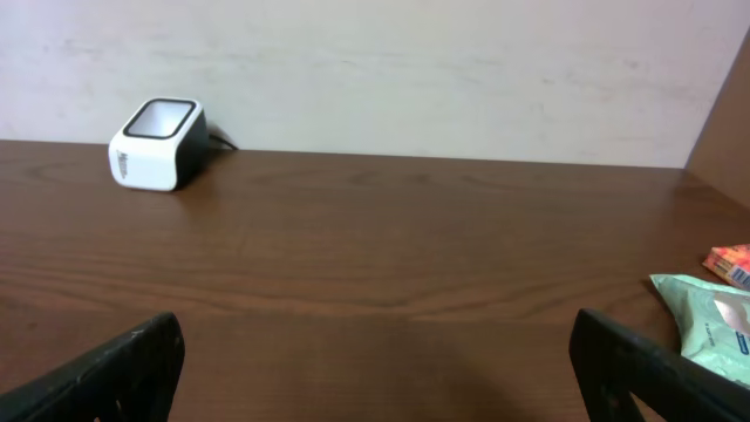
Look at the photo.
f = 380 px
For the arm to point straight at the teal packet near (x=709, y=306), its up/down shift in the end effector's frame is 0.13 m down.
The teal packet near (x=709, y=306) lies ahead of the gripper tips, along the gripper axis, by 0.18 m.
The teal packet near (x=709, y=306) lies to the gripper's right.
